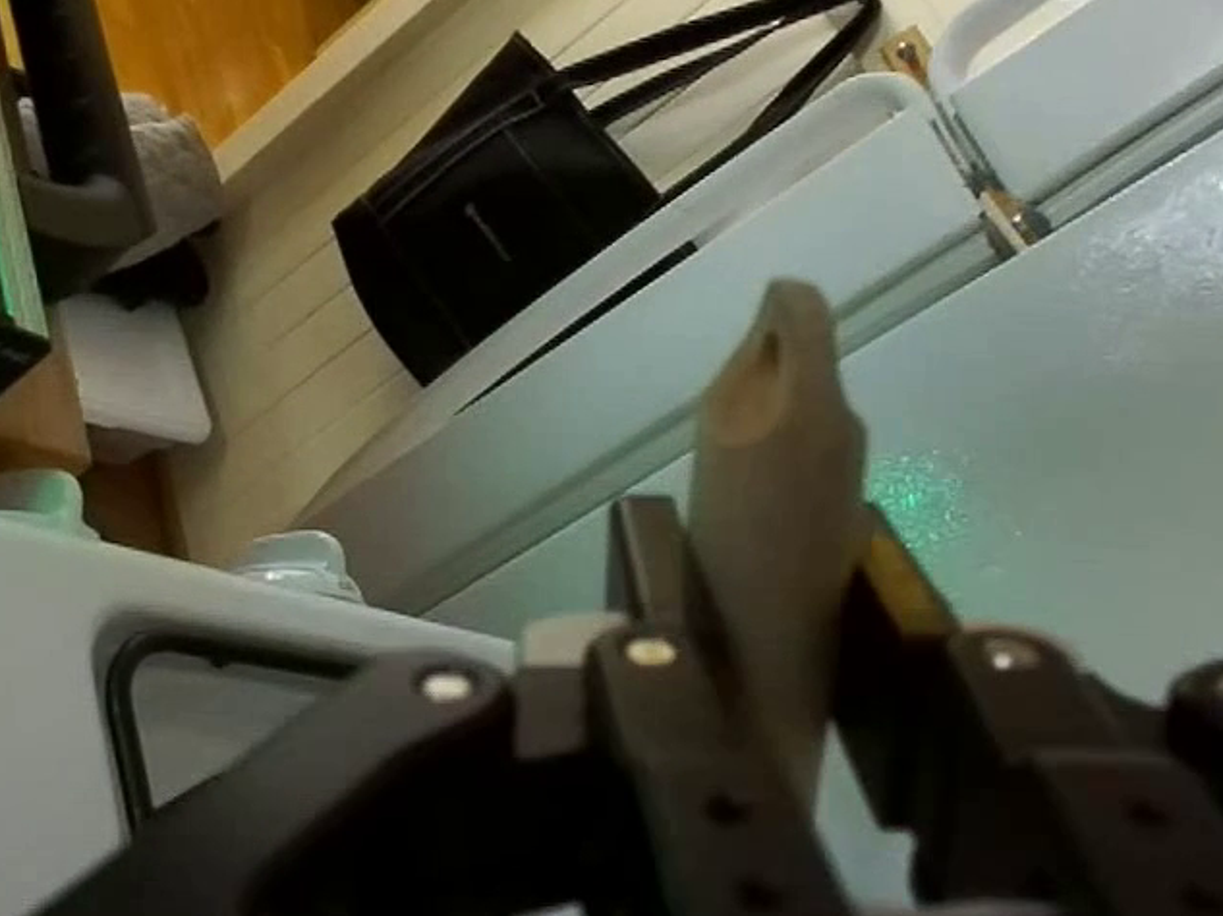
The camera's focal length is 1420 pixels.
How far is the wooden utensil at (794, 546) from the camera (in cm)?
14.9
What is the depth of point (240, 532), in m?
1.84
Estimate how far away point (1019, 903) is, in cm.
10.0
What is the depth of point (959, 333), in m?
0.60
